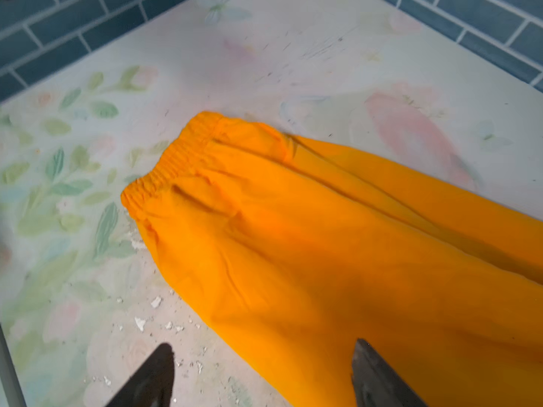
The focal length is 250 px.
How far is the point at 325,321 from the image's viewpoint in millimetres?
232

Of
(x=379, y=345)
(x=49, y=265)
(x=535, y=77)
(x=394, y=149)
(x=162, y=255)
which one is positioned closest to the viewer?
(x=379, y=345)

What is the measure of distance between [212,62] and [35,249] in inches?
13.83

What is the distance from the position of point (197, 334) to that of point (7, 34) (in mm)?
514

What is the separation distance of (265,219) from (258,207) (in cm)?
1.5

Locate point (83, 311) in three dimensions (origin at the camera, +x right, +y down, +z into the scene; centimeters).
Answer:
(-20.5, 11.0, 26.2)

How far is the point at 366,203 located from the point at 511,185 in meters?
0.193

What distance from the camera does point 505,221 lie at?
0.970 feet

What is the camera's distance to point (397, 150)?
347 mm

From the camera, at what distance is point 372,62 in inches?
16.21

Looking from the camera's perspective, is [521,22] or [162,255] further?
[521,22]

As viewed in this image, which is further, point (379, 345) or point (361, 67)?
point (361, 67)

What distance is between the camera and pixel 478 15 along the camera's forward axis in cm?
40.5

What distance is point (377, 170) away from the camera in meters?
0.317

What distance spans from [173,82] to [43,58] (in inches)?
9.59

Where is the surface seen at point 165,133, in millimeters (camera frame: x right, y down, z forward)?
(-153, -94, 357)

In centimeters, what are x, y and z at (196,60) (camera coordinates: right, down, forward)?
(-12.5, -22.3, 41.7)

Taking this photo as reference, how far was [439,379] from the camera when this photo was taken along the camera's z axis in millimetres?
220

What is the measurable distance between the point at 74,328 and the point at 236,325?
180 mm

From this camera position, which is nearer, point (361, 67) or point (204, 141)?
point (204, 141)

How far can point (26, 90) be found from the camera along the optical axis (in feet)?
1.285

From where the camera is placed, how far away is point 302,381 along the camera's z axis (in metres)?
0.211

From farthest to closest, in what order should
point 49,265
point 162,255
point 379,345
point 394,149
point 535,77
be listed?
point 535,77 → point 394,149 → point 49,265 → point 162,255 → point 379,345
